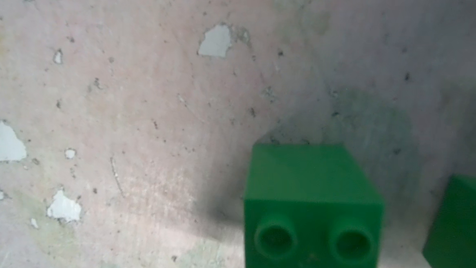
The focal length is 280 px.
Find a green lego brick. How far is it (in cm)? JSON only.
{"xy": [313, 203], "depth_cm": 6.0}
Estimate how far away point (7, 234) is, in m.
0.131
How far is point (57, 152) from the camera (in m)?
0.115
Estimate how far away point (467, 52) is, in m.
0.083
